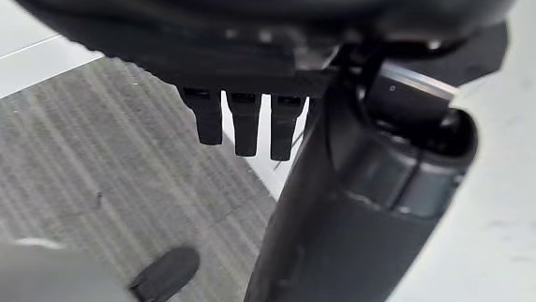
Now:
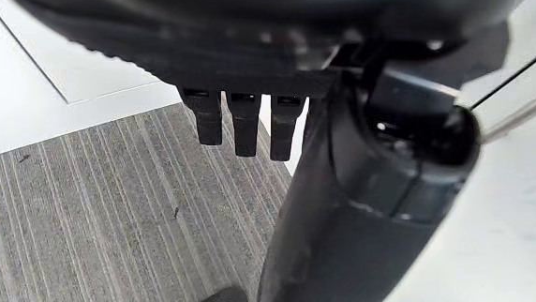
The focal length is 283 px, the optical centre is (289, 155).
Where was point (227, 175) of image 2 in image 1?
[153, 147]
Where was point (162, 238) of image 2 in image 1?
[88, 229]
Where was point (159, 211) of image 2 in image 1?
[78, 200]
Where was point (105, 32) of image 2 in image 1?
on the gripper
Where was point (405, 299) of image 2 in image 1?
hidden
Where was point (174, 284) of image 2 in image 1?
[113, 275]
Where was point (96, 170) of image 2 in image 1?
out of view
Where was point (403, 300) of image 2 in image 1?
hidden
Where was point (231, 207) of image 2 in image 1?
[165, 182]
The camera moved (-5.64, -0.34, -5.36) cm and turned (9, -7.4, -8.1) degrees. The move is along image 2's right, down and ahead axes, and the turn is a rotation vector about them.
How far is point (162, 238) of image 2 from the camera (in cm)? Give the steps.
Same point in image 1: (88, 229)
Lens distortion: small
Corrected for the turn = (88, 229) rotated by (-9, 7.4, 8.1) degrees = (120, 244)
Disparity in x = 120 − 162 = -42 px
Pixels from centre = 120 − 289 = -169 px
Depth = (focal length × move right − pixels from centre × move ahead) / disparity = (283 × (-5.64) − (-169) × (-5.36)) / (-42) = (-1596.12 − 905.84) / (-42) = -2501.96 / (-42) = 59.6 cm
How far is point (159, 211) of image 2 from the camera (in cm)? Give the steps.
Same point in image 1: (78, 200)
Lens distortion: small
Corrected for the turn = (78, 200) rotated by (-9, 7.4, 8.1) degrees = (118, 215)
Disparity in x = 118 − 159 = -41 px
Pixels from centre = 118 − 289 = -171 px
Depth = (focal length × move right − pixels from centre × move ahead) / disparity = (283 × (-5.64) − (-171) × (-5.36)) / (-41) = (-1596.12 − 916.56) / (-41) = -2512.68 / (-41) = 61.3 cm
